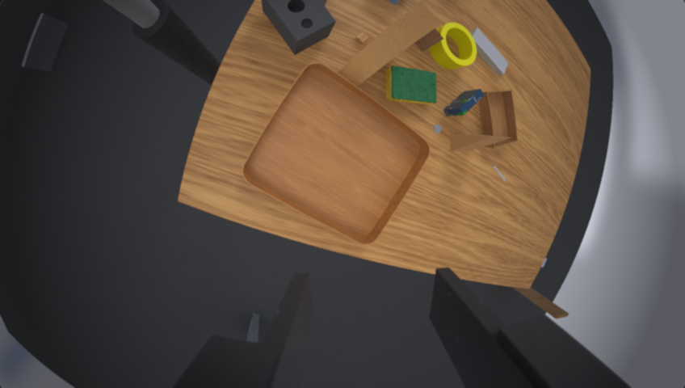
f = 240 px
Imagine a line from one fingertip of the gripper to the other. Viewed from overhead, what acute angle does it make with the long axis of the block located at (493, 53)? 33°
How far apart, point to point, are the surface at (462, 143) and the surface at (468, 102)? 89 mm
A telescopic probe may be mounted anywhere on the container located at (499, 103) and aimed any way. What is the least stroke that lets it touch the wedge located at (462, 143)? 43 mm
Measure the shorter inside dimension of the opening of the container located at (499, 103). 98 mm
